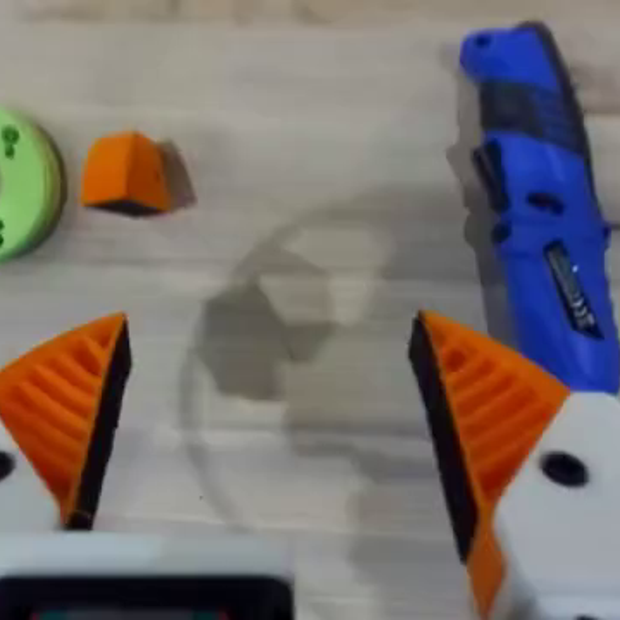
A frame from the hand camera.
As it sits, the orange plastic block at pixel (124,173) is 8.6 centimeters tall.
